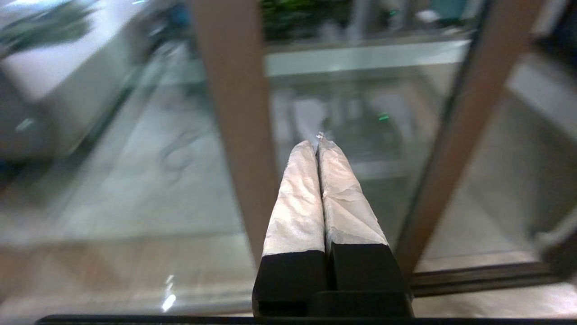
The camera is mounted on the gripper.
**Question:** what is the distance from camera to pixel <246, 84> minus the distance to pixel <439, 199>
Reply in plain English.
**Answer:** Something like -33.0 centimeters.

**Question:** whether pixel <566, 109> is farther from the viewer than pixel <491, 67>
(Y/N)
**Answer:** Y

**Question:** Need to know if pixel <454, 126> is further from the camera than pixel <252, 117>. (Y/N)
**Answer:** Y

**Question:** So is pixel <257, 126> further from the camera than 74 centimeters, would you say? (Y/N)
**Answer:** N

